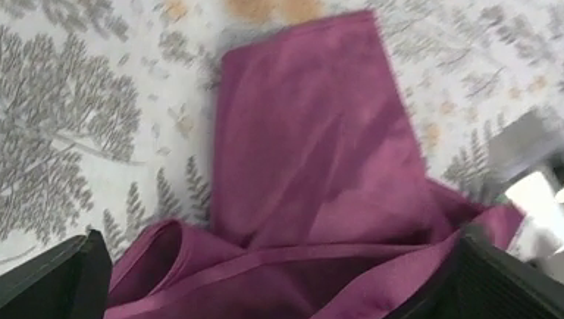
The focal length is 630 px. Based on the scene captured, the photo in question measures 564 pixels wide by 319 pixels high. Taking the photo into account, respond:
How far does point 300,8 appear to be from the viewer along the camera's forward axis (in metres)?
0.412

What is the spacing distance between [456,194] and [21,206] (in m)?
0.315

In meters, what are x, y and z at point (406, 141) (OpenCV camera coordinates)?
(0.089, -0.013, 0.455)

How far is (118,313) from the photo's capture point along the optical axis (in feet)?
1.056

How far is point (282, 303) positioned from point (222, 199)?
70mm

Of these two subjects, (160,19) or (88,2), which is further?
(160,19)

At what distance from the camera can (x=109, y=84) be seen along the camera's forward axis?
13.25 inches

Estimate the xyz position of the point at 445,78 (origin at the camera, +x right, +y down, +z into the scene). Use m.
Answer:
(0.126, -0.062, 0.487)

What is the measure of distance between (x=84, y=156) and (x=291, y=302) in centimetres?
14.4

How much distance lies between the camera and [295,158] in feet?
1.319

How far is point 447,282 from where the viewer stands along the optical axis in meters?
0.267

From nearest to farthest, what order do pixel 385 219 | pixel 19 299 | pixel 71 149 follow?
pixel 19 299 < pixel 71 149 < pixel 385 219

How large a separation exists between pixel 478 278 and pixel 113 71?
0.256 meters

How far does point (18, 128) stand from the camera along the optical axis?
309mm

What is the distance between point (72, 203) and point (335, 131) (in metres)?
0.178

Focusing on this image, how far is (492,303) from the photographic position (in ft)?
0.394

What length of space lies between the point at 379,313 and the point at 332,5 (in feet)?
0.677

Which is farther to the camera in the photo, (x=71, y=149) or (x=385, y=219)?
(x=385, y=219)

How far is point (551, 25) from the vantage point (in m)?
0.572

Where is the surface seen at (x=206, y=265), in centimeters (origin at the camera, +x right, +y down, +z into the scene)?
(-4.1, 5.8, 34.5)

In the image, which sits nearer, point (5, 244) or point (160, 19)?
point (5, 244)

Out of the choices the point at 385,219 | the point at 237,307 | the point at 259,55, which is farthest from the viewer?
the point at 385,219

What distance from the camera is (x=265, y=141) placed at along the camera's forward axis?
0.389m
